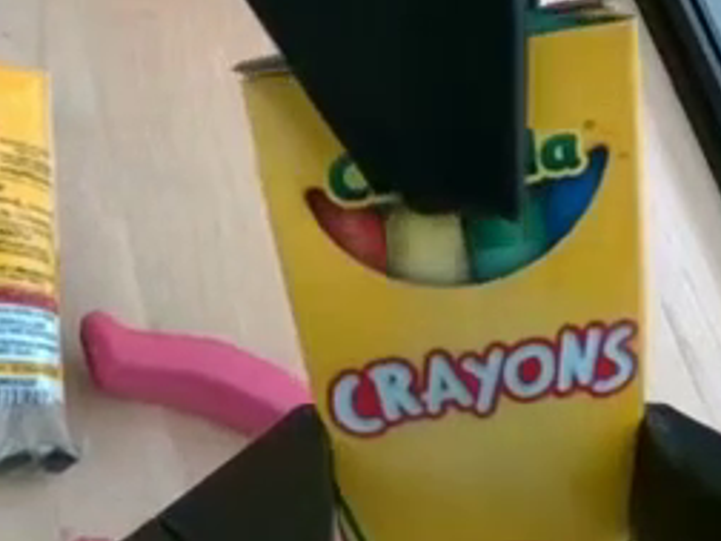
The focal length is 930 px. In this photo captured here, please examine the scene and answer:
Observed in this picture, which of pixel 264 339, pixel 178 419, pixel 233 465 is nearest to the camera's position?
pixel 233 465

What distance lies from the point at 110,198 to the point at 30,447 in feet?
0.23

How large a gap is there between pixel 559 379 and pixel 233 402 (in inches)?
5.26

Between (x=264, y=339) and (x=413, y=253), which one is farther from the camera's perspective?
(x=264, y=339)

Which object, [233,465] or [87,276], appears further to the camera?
[87,276]

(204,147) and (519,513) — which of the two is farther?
(204,147)

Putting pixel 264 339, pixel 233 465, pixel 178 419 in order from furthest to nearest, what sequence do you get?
pixel 264 339
pixel 178 419
pixel 233 465

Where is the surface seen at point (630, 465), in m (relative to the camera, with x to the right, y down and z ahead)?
(0.029, 0.021, 0.098)

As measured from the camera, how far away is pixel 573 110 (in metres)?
0.09

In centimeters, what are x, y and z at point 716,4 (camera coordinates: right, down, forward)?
(90.0, -67.1, 230.8)

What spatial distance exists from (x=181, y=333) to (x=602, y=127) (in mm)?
143

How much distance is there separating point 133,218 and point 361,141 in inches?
6.36

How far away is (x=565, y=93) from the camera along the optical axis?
88 millimetres

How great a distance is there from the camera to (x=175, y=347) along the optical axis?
0.692 ft

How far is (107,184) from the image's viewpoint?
23.8 centimetres

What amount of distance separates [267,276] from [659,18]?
24.5 centimetres

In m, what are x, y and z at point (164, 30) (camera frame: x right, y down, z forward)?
(-0.056, -0.069, 0.269)

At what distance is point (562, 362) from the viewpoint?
9.4 cm

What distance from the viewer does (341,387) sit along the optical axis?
0.09 metres

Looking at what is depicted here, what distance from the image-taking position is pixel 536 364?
9.4 centimetres

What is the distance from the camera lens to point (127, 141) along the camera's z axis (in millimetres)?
247

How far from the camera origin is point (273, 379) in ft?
0.72

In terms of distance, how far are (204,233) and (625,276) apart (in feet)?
0.55
